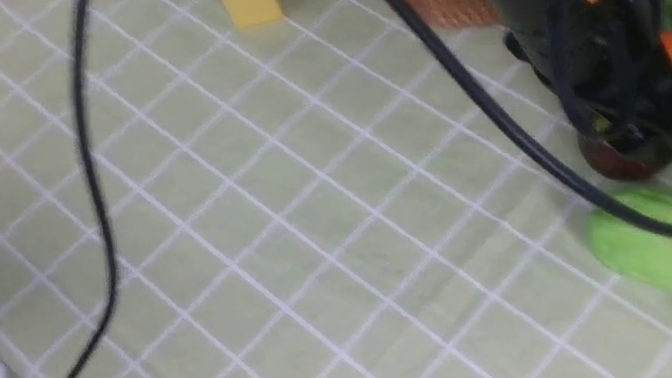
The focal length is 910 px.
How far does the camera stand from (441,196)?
55.4 centimetres

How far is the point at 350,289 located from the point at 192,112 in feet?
0.604

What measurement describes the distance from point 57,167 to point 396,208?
9.49 inches

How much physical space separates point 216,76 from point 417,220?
7.62 inches

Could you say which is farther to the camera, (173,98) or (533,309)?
(173,98)

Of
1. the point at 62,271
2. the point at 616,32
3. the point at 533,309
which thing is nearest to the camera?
the point at 616,32

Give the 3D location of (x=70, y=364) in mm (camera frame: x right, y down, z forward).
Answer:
(-157, 104, 562)

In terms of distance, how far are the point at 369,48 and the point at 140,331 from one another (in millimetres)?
239

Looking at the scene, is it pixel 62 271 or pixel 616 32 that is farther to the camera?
pixel 62 271

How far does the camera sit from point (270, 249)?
0.566 meters

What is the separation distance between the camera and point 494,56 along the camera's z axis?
597mm

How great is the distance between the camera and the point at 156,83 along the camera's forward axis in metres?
0.662

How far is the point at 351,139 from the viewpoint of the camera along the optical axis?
1.947ft

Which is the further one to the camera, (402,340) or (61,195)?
(61,195)

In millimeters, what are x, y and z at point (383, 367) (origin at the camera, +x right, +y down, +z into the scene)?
(26, 99, 508)

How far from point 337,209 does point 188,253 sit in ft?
0.315

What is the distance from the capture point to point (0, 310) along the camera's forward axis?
0.595 metres

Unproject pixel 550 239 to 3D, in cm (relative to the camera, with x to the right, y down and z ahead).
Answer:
(12.4, 2.9, 52.0)

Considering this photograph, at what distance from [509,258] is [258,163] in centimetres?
18.0

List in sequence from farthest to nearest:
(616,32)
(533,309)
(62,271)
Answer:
(62,271), (533,309), (616,32)

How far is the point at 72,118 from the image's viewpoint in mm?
664

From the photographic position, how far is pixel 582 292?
0.500m

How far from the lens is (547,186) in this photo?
0.538 meters
